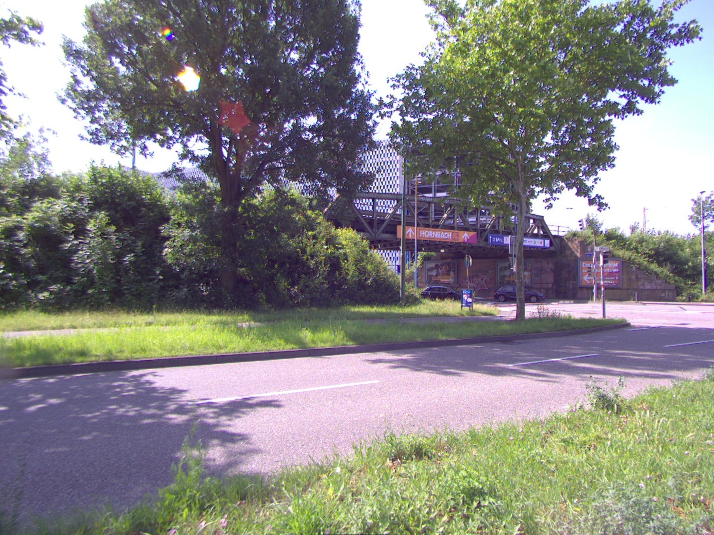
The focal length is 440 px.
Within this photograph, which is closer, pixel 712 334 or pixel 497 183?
pixel 712 334

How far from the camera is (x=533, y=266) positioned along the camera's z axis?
157ft

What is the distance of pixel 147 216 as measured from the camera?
2225 centimetres

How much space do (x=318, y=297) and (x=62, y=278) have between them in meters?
11.5

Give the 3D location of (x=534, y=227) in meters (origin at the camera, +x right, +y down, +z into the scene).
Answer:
(18.83, -4.10, 46.43)

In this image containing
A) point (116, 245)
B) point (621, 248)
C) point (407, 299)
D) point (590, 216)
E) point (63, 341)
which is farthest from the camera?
point (590, 216)

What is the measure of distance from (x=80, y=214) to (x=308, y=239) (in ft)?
37.6

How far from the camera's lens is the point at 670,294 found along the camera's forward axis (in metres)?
42.3

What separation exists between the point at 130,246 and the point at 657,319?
2472cm

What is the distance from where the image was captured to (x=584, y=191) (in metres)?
18.1

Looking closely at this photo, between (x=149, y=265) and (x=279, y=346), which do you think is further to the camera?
(x=149, y=265)

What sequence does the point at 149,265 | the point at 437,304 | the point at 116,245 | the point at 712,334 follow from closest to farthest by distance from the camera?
the point at 712,334 → the point at 116,245 → the point at 149,265 → the point at 437,304

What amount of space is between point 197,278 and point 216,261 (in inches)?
111

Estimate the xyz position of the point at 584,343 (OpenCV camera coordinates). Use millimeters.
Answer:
(5989, 1914, 11531)

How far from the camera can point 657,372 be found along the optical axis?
24.5 feet

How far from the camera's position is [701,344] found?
10919 millimetres

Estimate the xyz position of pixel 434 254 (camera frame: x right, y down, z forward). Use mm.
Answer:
(9262, -1450, 52502)

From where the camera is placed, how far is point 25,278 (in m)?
18.4

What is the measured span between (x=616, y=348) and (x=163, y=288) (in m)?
18.1

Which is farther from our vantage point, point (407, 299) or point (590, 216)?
point (590, 216)

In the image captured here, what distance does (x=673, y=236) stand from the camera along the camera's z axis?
168 feet

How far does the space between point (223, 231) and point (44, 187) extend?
1162 cm

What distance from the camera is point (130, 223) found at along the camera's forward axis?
927 inches
